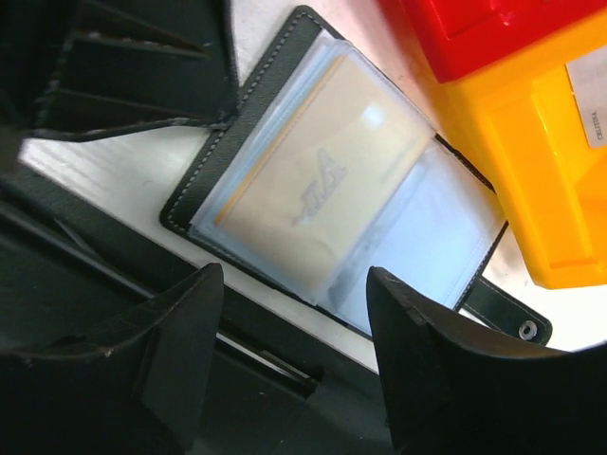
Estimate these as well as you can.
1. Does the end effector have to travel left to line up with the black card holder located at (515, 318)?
no
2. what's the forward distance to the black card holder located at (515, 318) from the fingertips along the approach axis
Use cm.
0.5 cm in the pointing direction.
